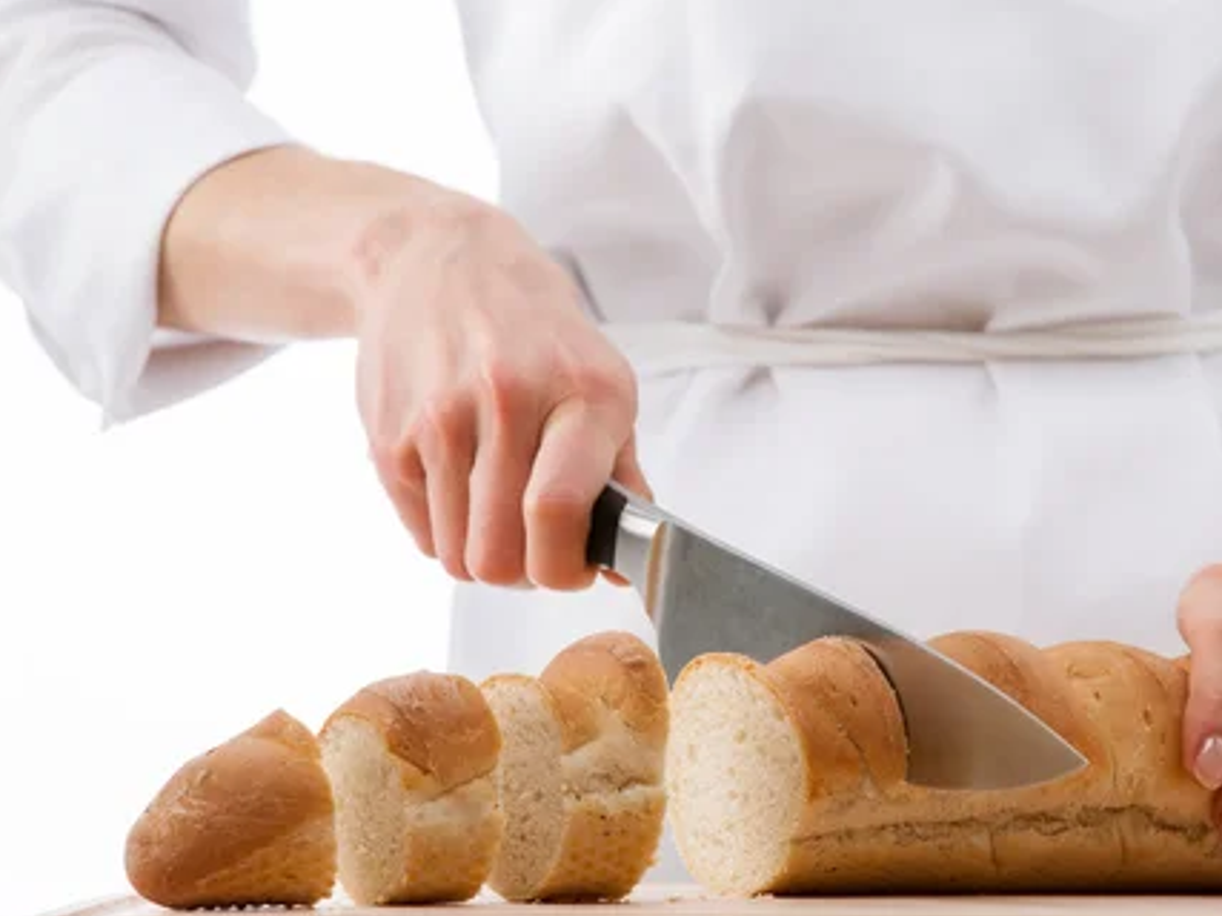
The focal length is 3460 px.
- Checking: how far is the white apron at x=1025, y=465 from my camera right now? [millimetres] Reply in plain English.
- Relative to the camera, the white apron at x=1025, y=465 sits at a depth of 1190mm.
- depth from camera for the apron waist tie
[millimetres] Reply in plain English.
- The distance between the lens and the apron waist tie is 1213mm.
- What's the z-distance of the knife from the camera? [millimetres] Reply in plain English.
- The picture puts the knife at a depth of 1057mm.
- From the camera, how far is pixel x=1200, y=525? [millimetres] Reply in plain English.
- Pixel x=1200, y=525 has a depth from the camera of 1201mm.
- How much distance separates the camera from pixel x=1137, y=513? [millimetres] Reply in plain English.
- Judging by eye, pixel x=1137, y=513 is 1197mm from the camera.
